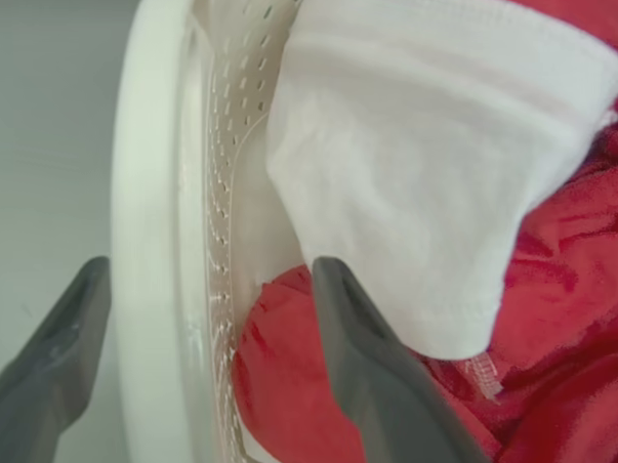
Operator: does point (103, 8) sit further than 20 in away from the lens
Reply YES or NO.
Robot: NO
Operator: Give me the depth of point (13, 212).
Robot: 23.3 cm
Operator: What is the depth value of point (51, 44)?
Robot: 25.2 cm
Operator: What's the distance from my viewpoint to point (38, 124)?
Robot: 24.3 cm
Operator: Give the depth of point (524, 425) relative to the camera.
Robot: 16.7 cm
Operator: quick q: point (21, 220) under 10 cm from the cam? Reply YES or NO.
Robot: NO
